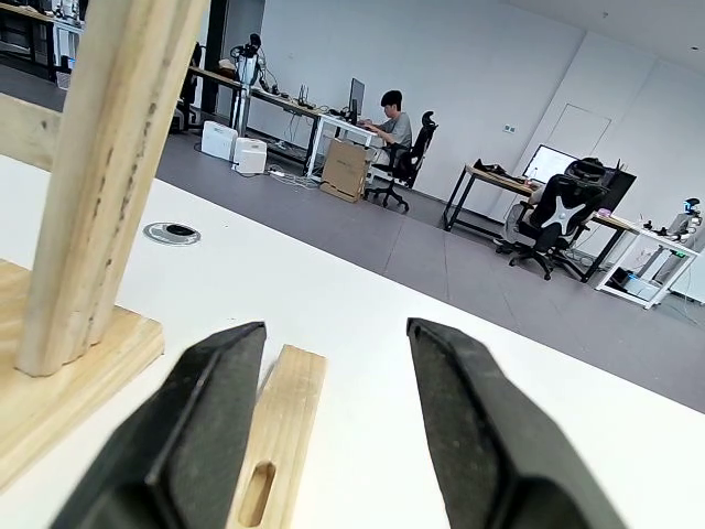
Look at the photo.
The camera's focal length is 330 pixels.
Pixel (516, 339) sits 39.5 cm from the camera.
The depth of pixel (314, 431) exceeds that of pixel (296, 475) by 4.9 cm.
Measured from the camera, pixel (53, 314) is 14.5 cm away.
The estimated depth of pixel (65, 136) from the camera is 11.8 cm.
distance from pixel (13, 490) to pixel (516, 339) is roughly 42.8 cm
Pixel (306, 391) sits 20.3 cm from the camera.
From where the picture was taken, pixel (13, 490) is about 13.6 cm away.
The direct distance between pixel (53, 314) and pixel (65, 136) works out to 7.6 cm.
